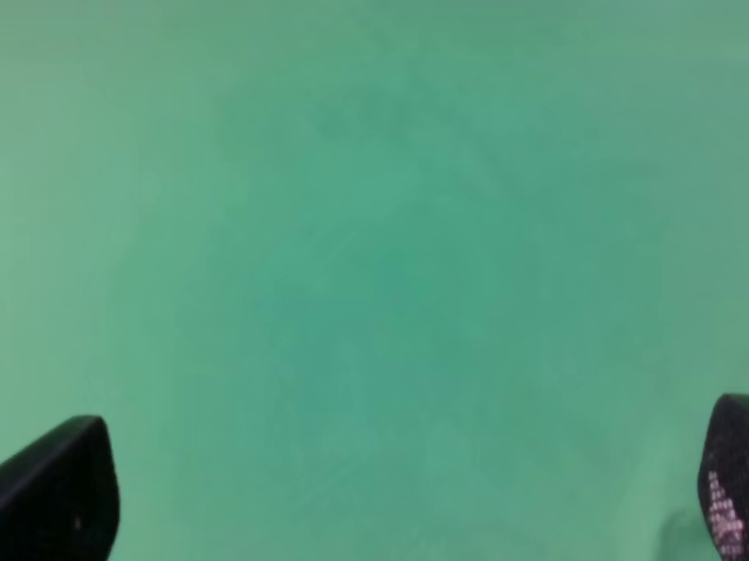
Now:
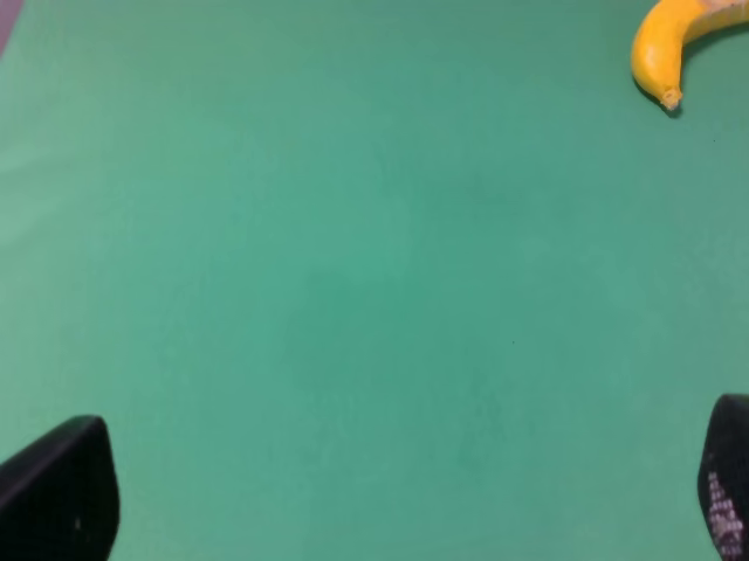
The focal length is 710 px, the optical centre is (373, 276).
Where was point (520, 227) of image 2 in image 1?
[291, 158]
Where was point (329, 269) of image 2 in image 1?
[109, 272]
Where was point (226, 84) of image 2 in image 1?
out of view
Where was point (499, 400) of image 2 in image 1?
[327, 337]
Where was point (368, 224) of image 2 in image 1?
[134, 210]
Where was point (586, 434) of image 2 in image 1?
[417, 336]
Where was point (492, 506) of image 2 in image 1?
[352, 441]
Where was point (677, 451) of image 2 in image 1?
[499, 320]
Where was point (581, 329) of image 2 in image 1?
[381, 238]
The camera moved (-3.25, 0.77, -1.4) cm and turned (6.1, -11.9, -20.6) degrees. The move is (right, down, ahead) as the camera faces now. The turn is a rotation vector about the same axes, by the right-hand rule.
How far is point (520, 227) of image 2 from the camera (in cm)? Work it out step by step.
In image 1: (291, 158)
Lens distortion: small
Corrected for the turn = (291, 158) rotated by (-6.1, 11.9, 20.6) degrees = (469, 238)
Shift in x = 469 − 520 = -51 px
Pixels from centre = 469 − 373 = 96 px
Depth = (focal length × move right − pixels from centre × move ahead) ÷ shift = (710 × (-3.25) − 96 × (-1.4)) ÷ (-51) = (-2307.5 − (-134.4)) ÷ (-51) = -2173.1 ÷ (-51) = 42.6 cm
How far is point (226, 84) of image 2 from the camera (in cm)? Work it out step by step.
In image 1: out of view, so can't triangulate
Depth by eye ≈ 49.2 cm
